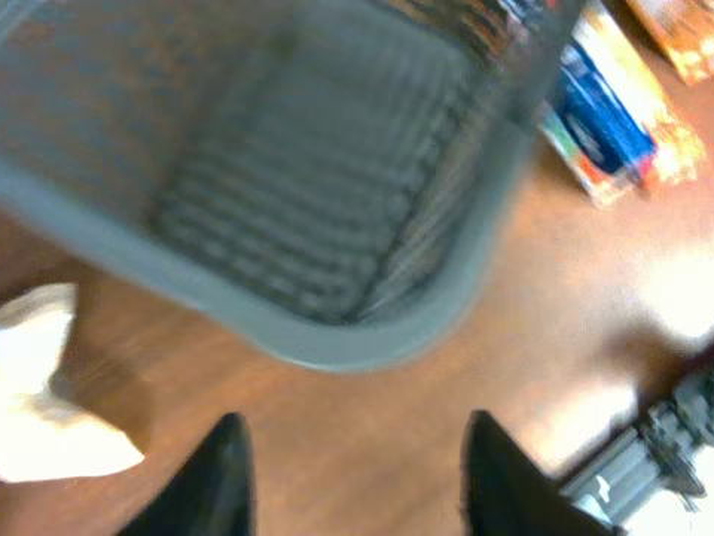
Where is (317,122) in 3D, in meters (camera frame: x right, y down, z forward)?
(-0.041, -0.156, 0.523)

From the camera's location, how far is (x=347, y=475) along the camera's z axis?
17.83 inches

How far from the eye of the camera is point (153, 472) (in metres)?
0.446

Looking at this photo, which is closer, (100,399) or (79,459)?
(79,459)

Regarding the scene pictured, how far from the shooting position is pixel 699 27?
549 millimetres

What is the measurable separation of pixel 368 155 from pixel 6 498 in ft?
1.491

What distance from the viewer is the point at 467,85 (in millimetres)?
549

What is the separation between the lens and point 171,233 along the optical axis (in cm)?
47.9

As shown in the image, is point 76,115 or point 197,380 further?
point 76,115

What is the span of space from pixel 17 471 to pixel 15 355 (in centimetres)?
9.1

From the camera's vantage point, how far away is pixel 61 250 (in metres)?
0.494

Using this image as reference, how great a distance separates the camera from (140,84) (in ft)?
1.719

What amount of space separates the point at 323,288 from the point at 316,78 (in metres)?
0.237

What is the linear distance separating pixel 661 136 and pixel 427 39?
11.65 inches

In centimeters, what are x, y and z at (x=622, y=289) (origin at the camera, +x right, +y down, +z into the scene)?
(29.6, 2.4, 51.6)

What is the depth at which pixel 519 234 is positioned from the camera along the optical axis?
0.526 metres
